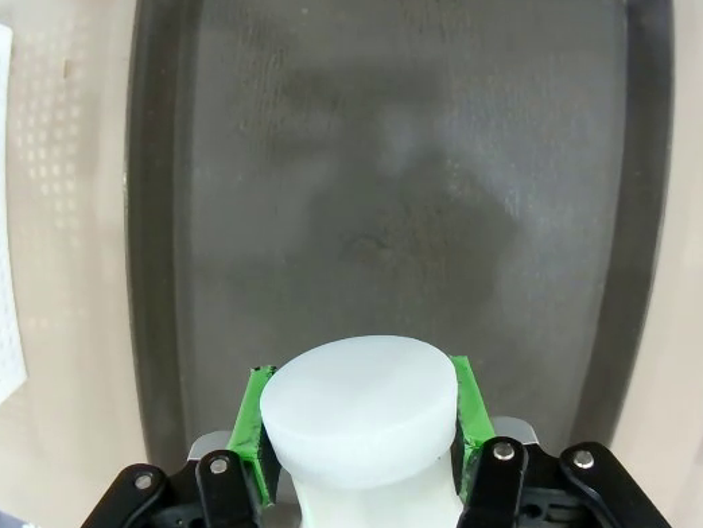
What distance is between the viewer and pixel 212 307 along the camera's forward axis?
28.2 centimetres

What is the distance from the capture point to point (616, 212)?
24.2 cm

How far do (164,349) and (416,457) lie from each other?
0.706ft

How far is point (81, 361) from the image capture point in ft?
1.010

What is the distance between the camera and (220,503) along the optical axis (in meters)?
0.090

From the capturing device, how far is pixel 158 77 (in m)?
0.239

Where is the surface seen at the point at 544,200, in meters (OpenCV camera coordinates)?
(0.103, -0.035, 0.247)

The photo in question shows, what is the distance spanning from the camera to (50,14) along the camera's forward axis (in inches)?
10.00

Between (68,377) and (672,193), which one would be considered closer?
(672,193)

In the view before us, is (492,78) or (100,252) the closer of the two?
(492,78)

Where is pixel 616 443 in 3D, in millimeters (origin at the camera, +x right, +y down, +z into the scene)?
(177, 119, 278)

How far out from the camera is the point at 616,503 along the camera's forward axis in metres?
0.079

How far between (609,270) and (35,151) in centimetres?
36.7

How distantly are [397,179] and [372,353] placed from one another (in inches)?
5.33

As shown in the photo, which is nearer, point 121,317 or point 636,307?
point 636,307

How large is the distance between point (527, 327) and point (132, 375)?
0.255 metres

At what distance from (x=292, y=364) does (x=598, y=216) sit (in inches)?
7.66

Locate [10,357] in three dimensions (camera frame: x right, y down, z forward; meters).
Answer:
(-0.254, 0.067, 0.297)

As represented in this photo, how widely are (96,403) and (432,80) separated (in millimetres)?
311

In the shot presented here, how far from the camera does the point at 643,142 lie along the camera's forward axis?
8.74 inches

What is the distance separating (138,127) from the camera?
0.238 m
